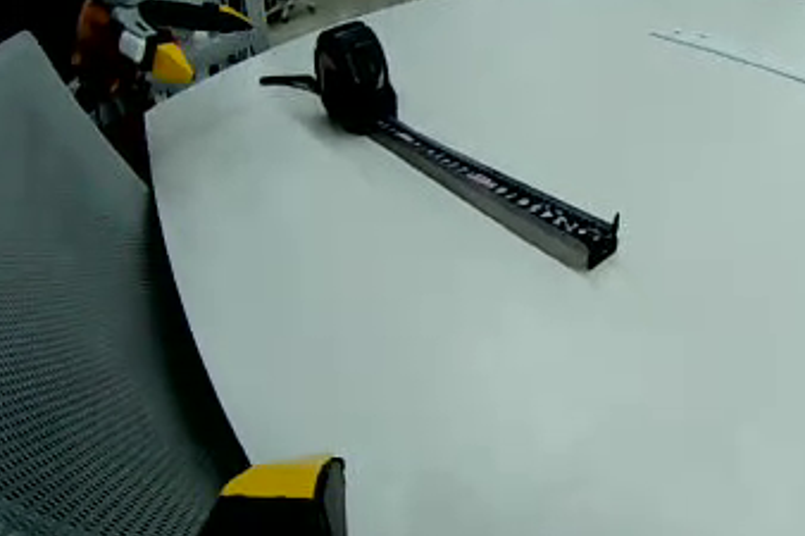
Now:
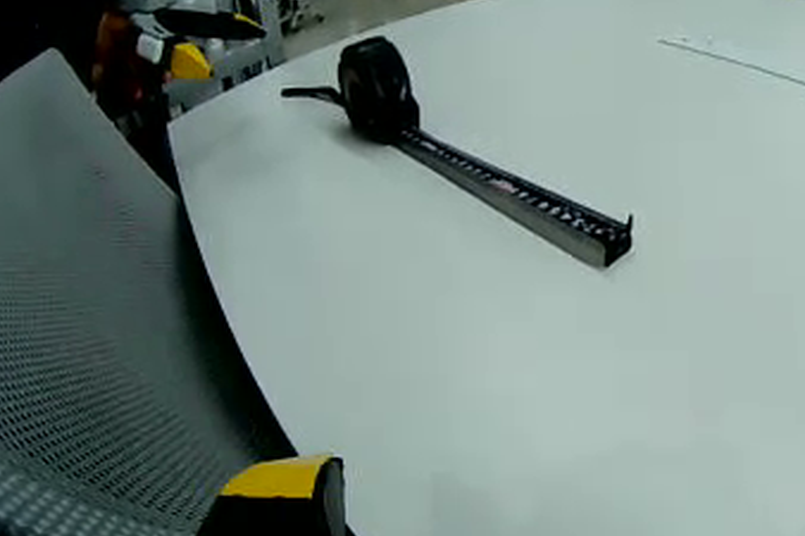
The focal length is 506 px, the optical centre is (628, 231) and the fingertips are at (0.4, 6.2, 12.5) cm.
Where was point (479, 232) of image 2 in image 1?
[458, 230]
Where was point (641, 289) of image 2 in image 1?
[628, 291]
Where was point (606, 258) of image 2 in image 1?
[590, 260]
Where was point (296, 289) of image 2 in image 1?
[261, 289]
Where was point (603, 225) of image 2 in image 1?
[587, 224]
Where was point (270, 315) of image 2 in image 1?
[235, 315]
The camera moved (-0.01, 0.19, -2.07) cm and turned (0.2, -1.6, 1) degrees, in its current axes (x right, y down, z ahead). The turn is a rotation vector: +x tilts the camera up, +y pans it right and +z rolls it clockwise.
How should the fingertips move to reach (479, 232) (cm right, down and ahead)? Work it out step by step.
In image 1: (458, 230)
Lens distortion: small
With the camera's turn undone = (458, 230) rotated by (-0.2, 1.6, -1) degrees = (474, 235)
Disparity in x = 474 − 479 = -5 px, too small to triangulate
Depth by eye ≈ 31.8 cm
Right of the camera ≈ -9.6 cm
Down from the camera ≈ 0.1 cm
From the fingertips = (right, down, depth) − fingertips = (-9.6, 0.1, 31.8) − (0.4, 6.2, 12.5) = (-10.0, -6.1, 19.3) cm
Between the fingers? no
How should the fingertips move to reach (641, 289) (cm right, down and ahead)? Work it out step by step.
In image 1: (628, 291)
Lens distortion: small
With the camera's turn undone = (628, 291) rotated by (-0.2, 1.6, -1) degrees = (643, 293)
Disparity in y = 293 − 289 = 4 px, too small to triangulate
Depth by eye ≈ 28.4 cm
Right of the camera = (x − centre x) × depth ÷ focal length = (641 − 628) × 28.4 ÷ 506 = 0.7 cm
Down from the camera = (y − centre y) × depth ÷ focal length = (289 − 231) × 28.4 ÷ 506 = 3.3 cm
From the fingertips = (right, down, depth) − fingertips = (0.7, 3.3, 28.4) − (0.4, 6.2, 12.5) = (0.3, -2.9, 15.9) cm
Between the fingers? no
